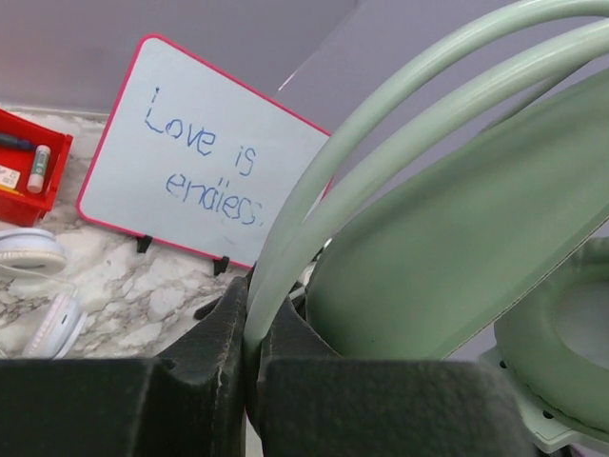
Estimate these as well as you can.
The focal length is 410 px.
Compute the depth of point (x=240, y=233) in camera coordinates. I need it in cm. It's 76.5 centimeters away.
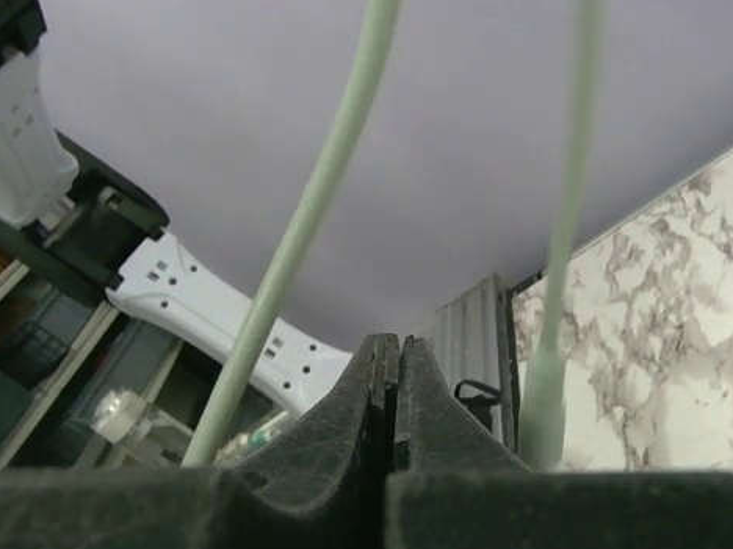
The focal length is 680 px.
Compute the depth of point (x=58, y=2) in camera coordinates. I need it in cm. It's 69.0 centimeters away.
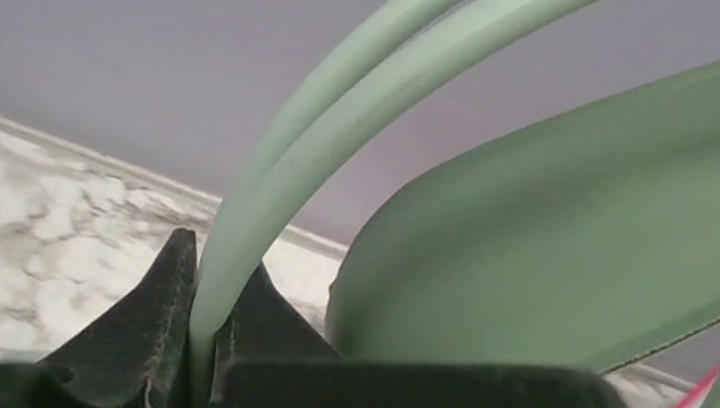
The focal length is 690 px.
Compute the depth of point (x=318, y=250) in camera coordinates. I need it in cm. It's 70.5 centimeters away.
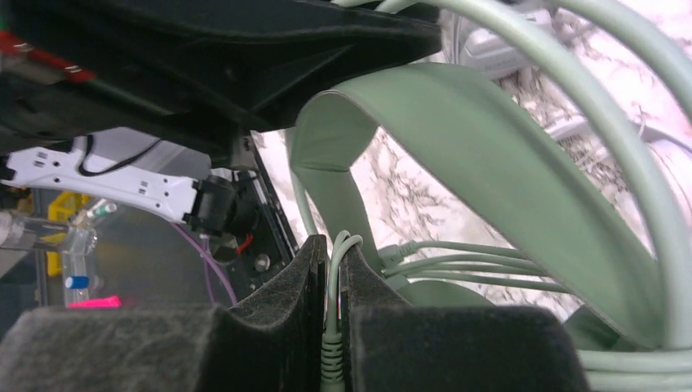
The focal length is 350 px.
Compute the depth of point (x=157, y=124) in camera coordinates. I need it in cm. It's 11.9 centimeters away.
